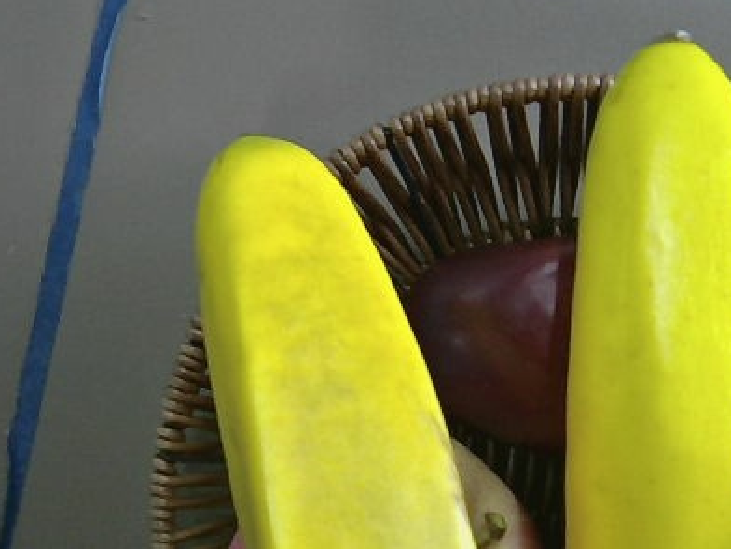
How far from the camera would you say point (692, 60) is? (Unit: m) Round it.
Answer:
0.19 m.
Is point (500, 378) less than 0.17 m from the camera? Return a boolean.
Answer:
False
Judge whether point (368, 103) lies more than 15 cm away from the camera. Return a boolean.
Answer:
True
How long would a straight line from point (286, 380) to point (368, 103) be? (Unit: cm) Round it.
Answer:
16 cm.
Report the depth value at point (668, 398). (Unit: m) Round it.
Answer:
0.17 m.
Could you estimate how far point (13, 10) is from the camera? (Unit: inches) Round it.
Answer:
12 in.
